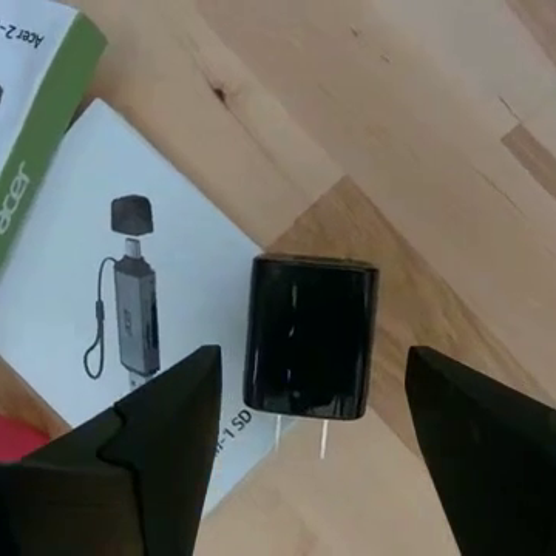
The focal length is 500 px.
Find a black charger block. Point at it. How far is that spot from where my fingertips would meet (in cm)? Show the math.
Where the fingertips would meet: pixel (318, 370), depth ≈ 11.0 cm
Black charger block: pixel (309, 337), depth ≈ 12.2 cm
Ahead = object depth - fingertip depth = 12.2 - 11.0 = 1.2 cm
Right of the fingertips ≈ -0.1 cm
Down from the fingertips ≈ -0.6 cm
Straight-line distance = sqrt(ahead^2 + right^2 + down^2) = sqrt(1.2^2 + (-0.1)^2 + (-0.6)^2) = 1.3 cm
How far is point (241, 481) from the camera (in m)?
0.172
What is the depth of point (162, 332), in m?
0.155
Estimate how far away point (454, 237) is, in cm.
16.5
